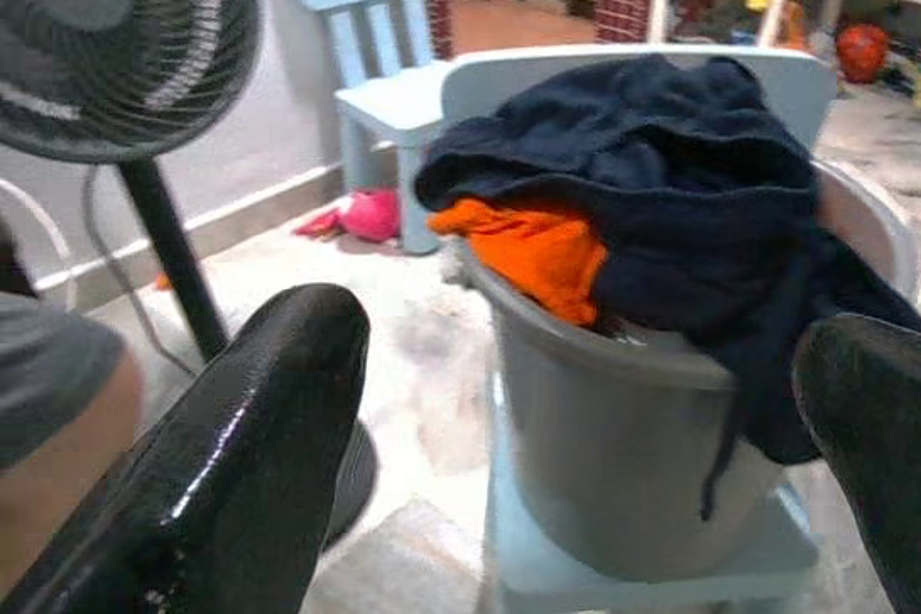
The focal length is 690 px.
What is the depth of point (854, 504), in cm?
9.0
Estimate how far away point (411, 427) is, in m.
1.149
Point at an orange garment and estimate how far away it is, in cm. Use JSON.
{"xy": [544, 251], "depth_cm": 40.4}
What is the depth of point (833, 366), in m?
0.093
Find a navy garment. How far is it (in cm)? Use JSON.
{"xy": [695, 186], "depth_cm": 39.9}
